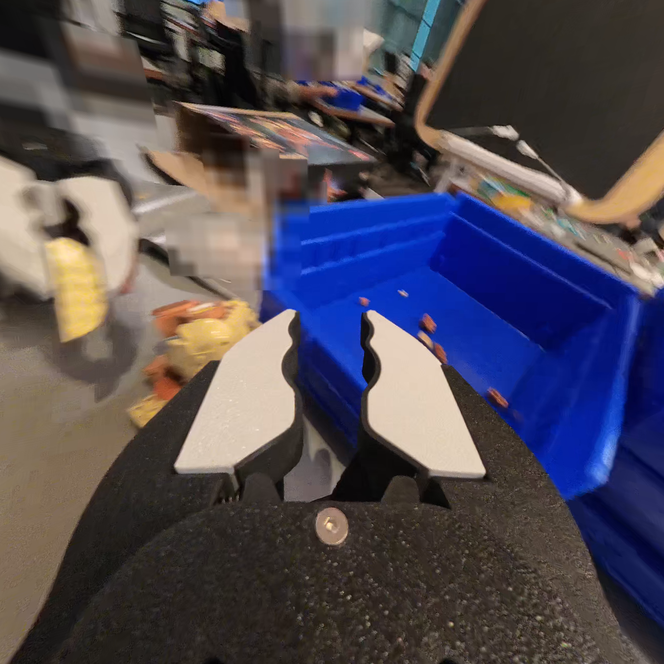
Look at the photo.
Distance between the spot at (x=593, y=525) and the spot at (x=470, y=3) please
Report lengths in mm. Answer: approximately 622 mm
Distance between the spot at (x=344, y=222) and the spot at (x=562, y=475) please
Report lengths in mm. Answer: approximately 213 mm
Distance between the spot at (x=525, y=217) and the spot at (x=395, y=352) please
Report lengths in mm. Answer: approximately 1709 mm
